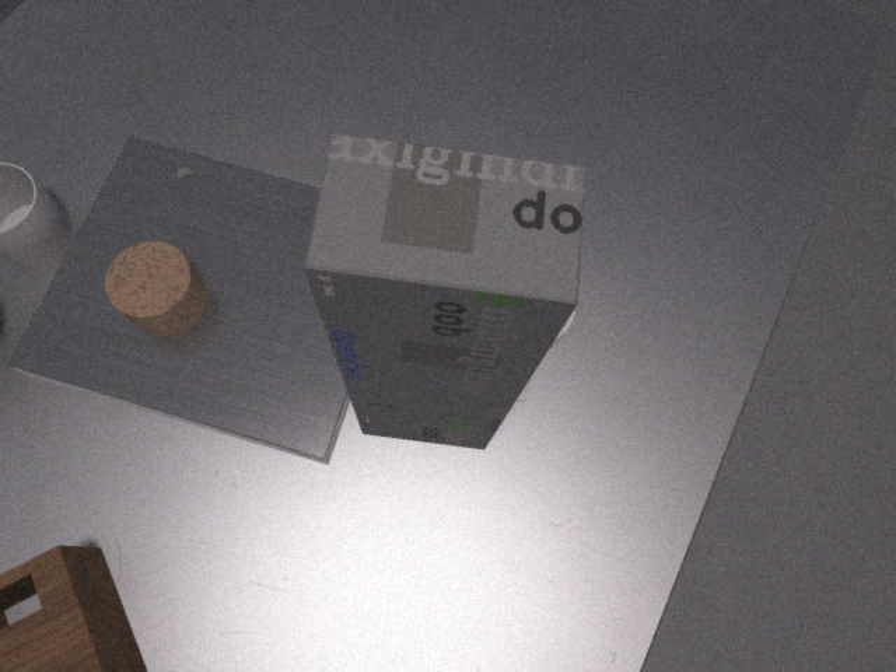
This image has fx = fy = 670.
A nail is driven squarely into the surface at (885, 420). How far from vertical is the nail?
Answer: ~0 deg.
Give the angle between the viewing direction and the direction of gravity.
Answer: ~19 deg.
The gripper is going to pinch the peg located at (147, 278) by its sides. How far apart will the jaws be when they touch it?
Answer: ~4 centimetres.
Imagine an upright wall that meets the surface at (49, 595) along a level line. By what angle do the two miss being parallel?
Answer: ~90 deg.
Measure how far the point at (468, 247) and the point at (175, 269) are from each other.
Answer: ~24 centimetres.
